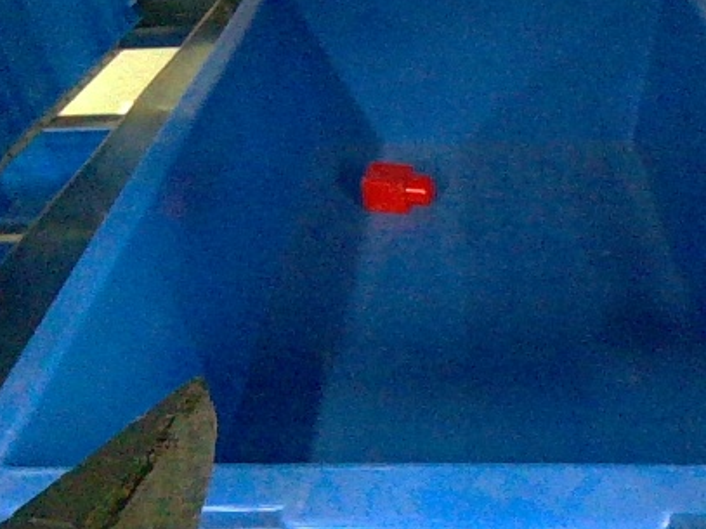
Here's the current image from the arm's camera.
The estimated depth of the spot at <32, 418> from the camera is 11 inches.
As the crow flies, the spot at <571, 288> to the spot at <670, 366> is 4 inches.
The spot at <278, 318> lies at roughly 21 inches from the camera.
